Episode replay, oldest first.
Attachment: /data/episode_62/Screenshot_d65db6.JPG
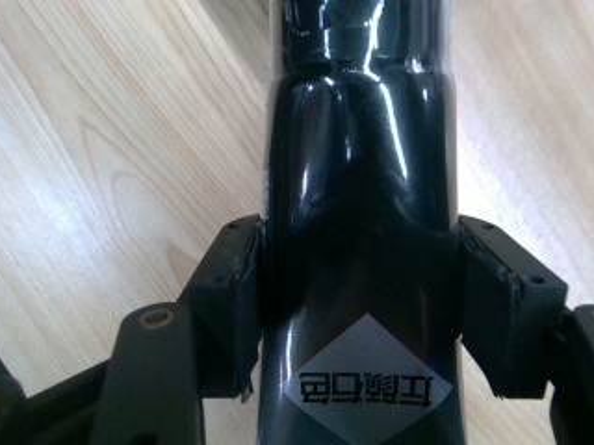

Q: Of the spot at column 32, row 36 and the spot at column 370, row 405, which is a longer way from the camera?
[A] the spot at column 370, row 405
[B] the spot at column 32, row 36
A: B
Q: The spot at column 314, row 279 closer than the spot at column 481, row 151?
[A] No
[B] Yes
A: B
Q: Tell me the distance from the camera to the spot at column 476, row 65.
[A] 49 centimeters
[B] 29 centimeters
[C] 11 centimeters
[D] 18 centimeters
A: D
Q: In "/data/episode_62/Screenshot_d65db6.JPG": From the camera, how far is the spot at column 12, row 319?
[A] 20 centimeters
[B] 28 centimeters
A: A
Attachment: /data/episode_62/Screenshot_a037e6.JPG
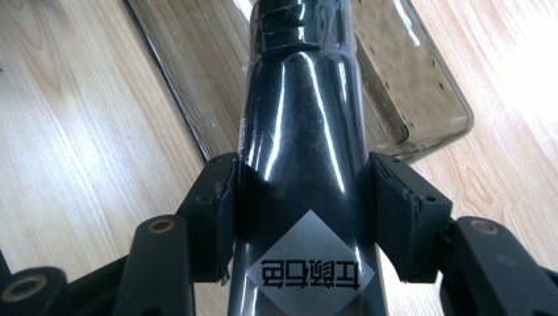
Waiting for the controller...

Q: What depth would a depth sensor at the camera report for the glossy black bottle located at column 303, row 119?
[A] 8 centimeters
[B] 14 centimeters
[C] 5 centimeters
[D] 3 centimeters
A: A
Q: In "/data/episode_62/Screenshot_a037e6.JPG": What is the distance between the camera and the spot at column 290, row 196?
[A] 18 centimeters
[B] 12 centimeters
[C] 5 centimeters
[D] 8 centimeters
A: D
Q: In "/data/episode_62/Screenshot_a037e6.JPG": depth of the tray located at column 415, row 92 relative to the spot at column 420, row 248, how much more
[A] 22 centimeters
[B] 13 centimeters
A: B
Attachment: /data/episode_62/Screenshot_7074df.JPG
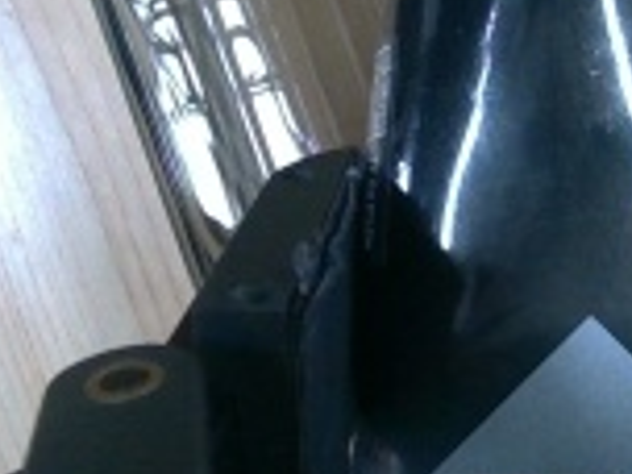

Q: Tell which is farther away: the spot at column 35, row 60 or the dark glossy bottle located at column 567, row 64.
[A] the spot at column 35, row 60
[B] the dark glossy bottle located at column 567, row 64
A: A
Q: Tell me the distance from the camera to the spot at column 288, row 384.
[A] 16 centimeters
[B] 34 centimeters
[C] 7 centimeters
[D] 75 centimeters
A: C
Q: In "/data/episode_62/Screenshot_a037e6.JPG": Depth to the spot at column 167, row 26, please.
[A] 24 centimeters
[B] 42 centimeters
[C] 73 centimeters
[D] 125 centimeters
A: A
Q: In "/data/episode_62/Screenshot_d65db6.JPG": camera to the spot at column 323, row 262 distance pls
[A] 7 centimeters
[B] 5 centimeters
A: A
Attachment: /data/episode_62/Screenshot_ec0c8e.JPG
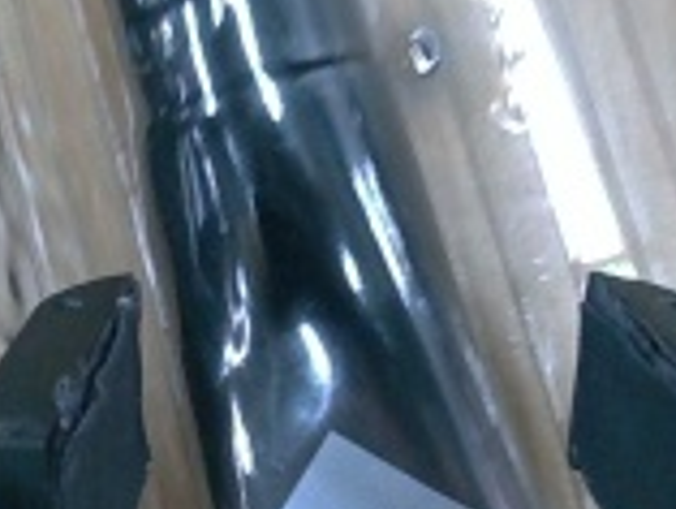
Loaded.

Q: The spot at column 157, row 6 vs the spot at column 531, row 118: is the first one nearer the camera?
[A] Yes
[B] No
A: A
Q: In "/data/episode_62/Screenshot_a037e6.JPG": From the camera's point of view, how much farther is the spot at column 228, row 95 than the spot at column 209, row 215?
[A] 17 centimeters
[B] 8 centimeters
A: A
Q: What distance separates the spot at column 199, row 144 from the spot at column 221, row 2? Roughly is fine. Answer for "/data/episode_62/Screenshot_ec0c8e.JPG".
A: 2 centimeters
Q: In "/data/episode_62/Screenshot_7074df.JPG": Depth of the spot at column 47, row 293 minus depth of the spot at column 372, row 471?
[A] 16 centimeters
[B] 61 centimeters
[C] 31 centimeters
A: A
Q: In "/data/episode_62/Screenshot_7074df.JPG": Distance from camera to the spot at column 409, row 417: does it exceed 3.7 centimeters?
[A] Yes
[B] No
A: A
